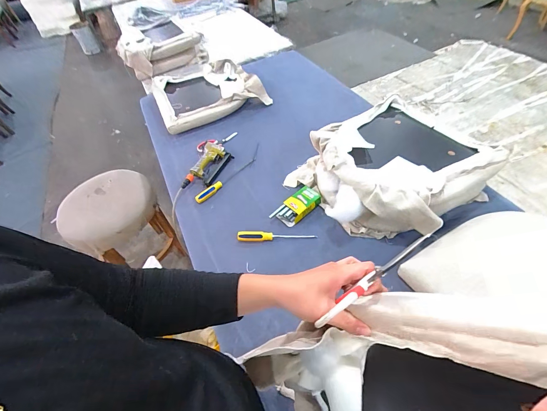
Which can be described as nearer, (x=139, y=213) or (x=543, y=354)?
(x=543, y=354)

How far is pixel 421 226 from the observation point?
830mm

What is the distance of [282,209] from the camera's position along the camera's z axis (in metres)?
0.96

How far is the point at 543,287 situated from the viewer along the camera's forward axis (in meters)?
0.71

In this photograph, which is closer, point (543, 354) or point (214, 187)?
point (543, 354)

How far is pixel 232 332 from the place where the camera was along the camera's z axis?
0.75 metres

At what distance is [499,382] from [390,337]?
7.93 inches

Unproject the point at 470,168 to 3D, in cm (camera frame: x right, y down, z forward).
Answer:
(58.7, -11.0, 84.3)

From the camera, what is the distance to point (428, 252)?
31.29 inches

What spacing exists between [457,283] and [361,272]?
1.755ft

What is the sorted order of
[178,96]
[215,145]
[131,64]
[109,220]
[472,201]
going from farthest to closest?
[131,64] → [178,96] → [109,220] → [215,145] → [472,201]

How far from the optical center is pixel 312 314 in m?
0.38

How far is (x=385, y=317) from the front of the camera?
1.184 feet

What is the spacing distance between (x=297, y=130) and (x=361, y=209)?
25.95 inches

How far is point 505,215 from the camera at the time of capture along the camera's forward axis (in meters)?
0.79

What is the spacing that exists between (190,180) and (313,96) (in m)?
0.80

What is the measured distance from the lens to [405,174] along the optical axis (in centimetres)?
81.3

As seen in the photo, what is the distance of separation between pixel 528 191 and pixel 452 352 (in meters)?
2.21

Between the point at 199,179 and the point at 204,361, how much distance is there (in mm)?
819

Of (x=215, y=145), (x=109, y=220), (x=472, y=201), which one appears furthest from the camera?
(x=109, y=220)

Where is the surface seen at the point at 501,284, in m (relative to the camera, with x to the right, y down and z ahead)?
(0.603, 0.207, 0.748)

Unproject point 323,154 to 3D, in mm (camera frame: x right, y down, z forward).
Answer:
(168, -171, 957)

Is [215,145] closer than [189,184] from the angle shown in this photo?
No
